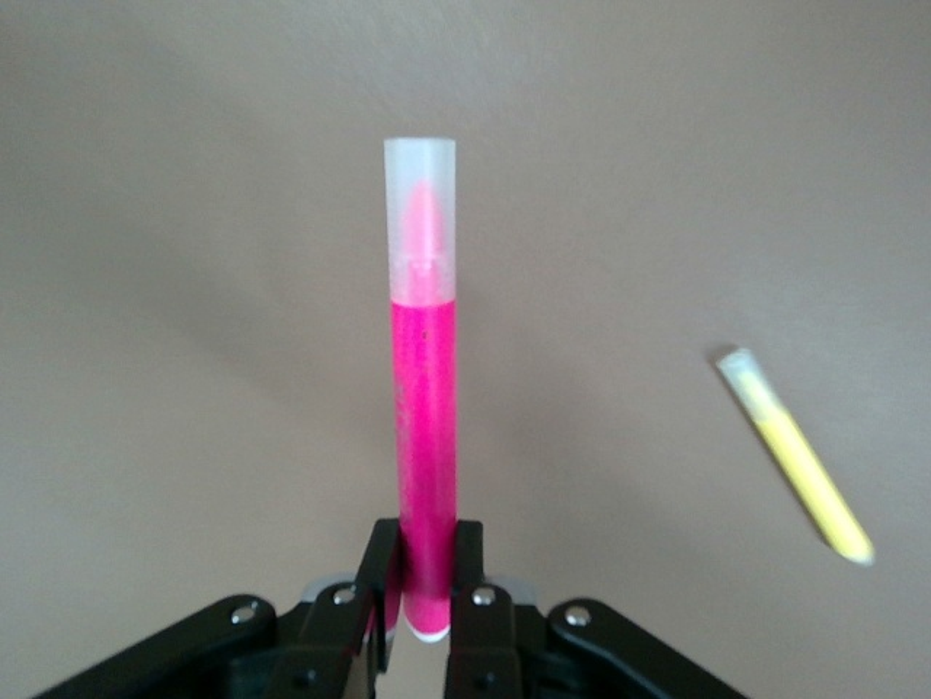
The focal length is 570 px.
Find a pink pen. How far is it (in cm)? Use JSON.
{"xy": [418, 163], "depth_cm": 12.5}
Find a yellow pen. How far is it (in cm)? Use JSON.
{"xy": [738, 367], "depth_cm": 27.5}
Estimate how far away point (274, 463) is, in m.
0.29
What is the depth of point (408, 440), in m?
0.14
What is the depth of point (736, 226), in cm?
26.2
